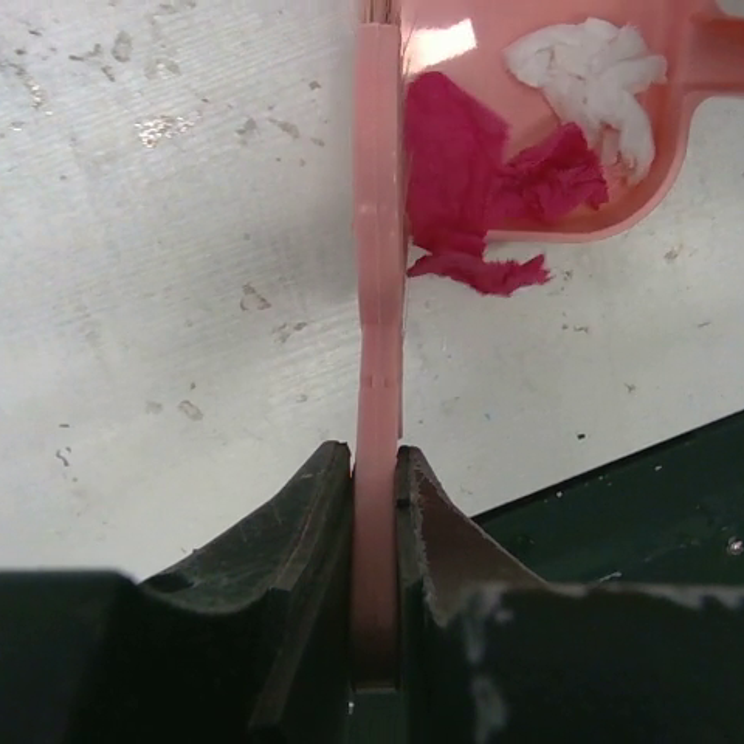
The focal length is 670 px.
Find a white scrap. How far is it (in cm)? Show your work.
Pixel: (586, 62)
Edge pixels: (566, 122), (644, 42)
Size in pixels = sqrt((644 - 566)**2 + (122 - 42)**2) = 112 px
Real size ~ 4.1 cm
Depth = focal length * real size / size in pixels = 670 * 4.1 / 112 = 24.5 cm
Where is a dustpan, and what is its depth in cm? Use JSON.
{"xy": [727, 53], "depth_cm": 24.1}
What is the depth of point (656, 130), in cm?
26.0
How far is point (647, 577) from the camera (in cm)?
38.4
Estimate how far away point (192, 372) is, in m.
0.307
